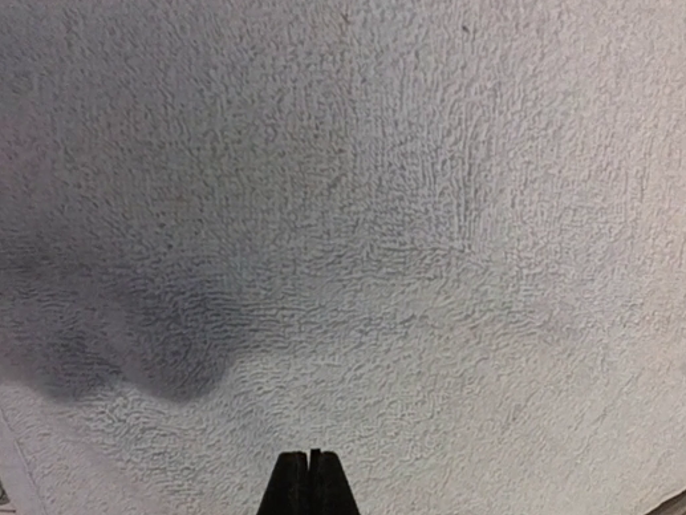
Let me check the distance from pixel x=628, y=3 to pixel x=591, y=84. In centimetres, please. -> 3.7 centimetres
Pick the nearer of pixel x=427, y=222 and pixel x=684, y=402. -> That would be pixel x=427, y=222.
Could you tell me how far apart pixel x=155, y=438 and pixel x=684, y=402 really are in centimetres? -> Estimated: 25.9 centimetres.
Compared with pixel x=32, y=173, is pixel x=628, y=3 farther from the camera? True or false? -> True
